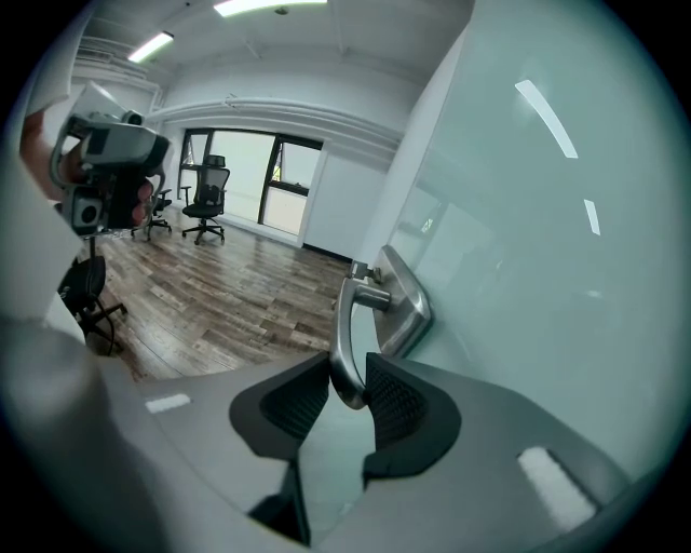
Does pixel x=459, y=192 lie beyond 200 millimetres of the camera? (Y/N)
N
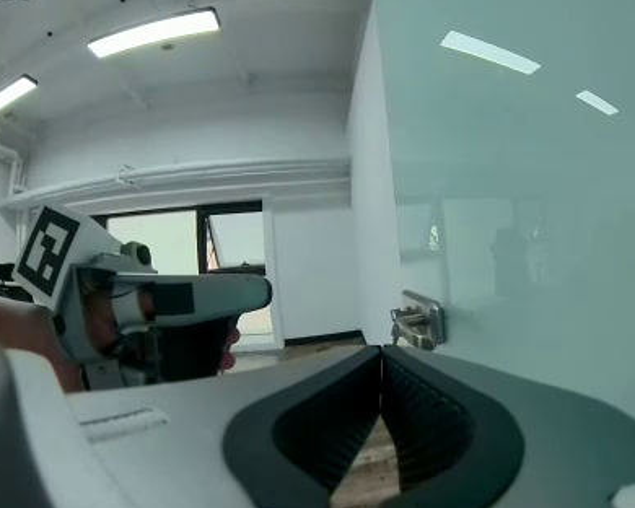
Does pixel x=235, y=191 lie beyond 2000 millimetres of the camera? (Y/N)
Y
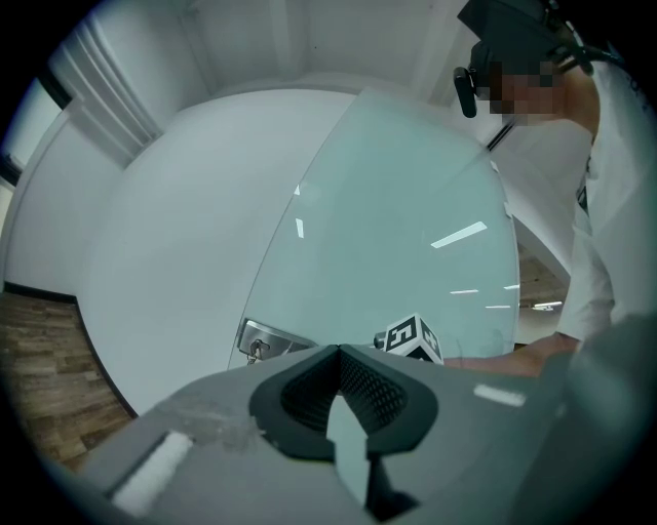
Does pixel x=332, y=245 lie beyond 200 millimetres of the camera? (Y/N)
Y
